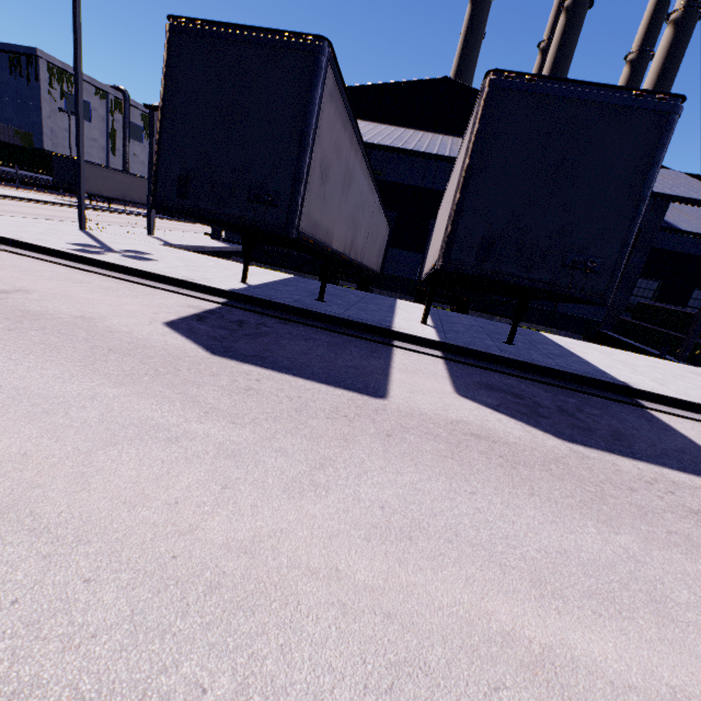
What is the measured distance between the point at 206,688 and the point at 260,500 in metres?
1.15

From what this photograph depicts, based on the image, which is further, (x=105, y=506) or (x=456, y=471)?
(x=456, y=471)

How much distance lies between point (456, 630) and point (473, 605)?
231 millimetres

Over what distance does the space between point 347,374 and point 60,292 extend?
5.53m

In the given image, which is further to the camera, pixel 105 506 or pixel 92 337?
pixel 92 337

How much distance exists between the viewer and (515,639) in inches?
78.6

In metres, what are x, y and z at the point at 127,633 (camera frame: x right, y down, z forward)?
(-1.05, 1.33, 1.65)

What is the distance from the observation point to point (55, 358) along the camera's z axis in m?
4.03

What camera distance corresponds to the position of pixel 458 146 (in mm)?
15617

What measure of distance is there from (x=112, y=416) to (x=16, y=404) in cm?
79

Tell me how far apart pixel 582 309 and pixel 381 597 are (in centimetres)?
2191

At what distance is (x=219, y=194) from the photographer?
18.9ft

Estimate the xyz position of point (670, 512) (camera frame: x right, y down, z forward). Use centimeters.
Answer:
(325, 164, 356)

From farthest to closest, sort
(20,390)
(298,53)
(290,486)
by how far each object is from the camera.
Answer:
(298,53), (20,390), (290,486)

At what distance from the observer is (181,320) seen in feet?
20.7

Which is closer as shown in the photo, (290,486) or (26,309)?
(290,486)

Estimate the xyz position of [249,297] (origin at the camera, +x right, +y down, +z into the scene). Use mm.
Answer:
(-2367, -1241, 8188)

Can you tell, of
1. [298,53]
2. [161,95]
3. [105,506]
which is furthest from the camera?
[161,95]

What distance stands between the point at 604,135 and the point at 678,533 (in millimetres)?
5025

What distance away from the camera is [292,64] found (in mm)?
5223

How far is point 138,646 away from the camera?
1.61 meters

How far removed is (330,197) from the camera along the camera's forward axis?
279 inches

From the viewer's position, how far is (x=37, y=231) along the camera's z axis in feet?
36.2
